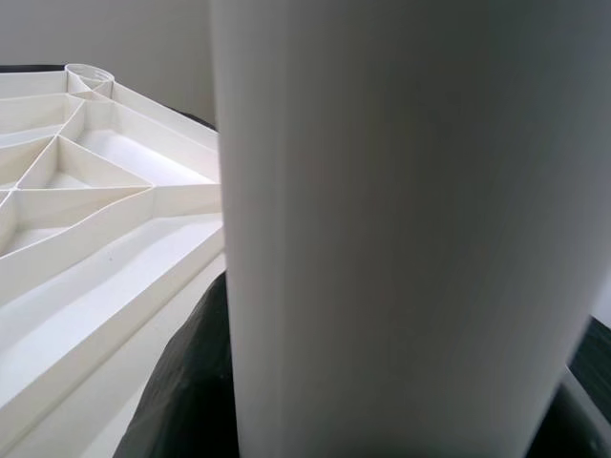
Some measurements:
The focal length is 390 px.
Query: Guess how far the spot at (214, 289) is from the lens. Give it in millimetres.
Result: ~74 millimetres.
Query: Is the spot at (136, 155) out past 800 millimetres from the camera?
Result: No.
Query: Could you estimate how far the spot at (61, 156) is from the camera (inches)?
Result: ~11.6 inches.
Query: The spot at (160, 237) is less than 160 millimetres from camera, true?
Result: No.
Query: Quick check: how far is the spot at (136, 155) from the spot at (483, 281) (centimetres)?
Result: ~36.5 centimetres.
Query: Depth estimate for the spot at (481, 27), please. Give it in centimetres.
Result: ~3.8 centimetres.
